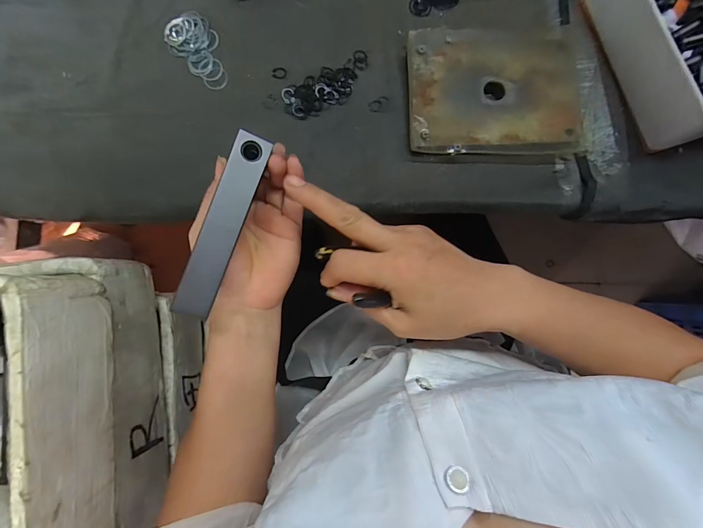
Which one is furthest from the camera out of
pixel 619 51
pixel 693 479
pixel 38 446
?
pixel 619 51

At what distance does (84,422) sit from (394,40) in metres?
0.434

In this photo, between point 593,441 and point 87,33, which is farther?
point 87,33

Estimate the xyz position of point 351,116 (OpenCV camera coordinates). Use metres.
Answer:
(0.000, -0.142, 0.325)

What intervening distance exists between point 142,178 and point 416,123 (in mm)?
256

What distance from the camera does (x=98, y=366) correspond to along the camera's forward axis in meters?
0.287

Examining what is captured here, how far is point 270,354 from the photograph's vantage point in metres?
0.277

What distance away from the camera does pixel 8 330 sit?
223 mm

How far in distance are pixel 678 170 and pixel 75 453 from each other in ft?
1.883

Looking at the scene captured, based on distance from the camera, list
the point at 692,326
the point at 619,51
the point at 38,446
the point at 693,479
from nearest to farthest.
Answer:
the point at 693,479 → the point at 38,446 → the point at 619,51 → the point at 692,326

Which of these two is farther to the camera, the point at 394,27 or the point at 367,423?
the point at 394,27

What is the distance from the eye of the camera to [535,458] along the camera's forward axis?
0.179m

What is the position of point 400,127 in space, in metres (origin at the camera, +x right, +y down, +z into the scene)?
(0.047, -0.130, 0.323)

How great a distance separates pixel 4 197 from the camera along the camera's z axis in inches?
12.17

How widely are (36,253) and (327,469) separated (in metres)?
0.988

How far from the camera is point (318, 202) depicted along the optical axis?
0.220 m

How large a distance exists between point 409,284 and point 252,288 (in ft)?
0.392

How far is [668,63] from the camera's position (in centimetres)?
27.1

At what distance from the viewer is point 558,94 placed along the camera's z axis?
0.317m

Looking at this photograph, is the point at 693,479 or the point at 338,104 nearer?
the point at 693,479

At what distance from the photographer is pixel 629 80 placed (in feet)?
1.024

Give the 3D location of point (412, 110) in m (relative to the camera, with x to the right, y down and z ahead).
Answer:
(0.056, -0.140, 0.310)

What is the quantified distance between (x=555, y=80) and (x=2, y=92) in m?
0.521
